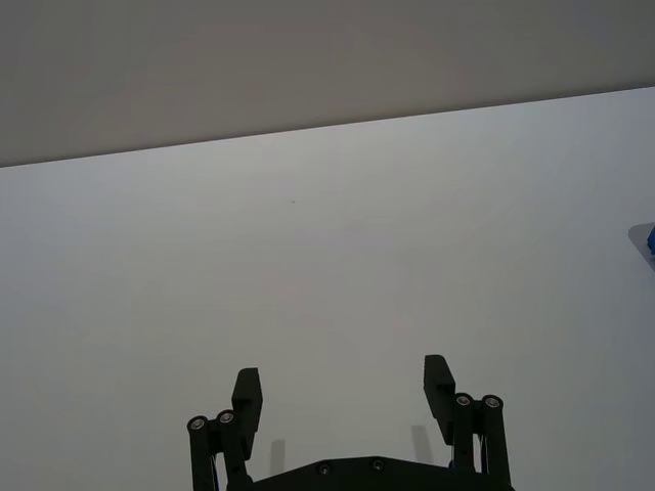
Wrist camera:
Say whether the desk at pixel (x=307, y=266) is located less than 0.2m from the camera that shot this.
No

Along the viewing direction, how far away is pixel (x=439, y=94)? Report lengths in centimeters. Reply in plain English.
The z-distance from the camera to pixel (x=439, y=94) is 45.7cm.

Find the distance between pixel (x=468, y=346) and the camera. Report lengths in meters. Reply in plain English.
Pixel (x=468, y=346) is at a depth of 0.260m.

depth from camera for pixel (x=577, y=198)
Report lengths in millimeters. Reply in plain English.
In this image, the depth of pixel (x=577, y=198) is roughly 339mm.

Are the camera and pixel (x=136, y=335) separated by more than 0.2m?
Yes

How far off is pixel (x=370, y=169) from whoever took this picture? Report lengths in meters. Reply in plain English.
The camera sees pixel (x=370, y=169) at a depth of 0.396m.

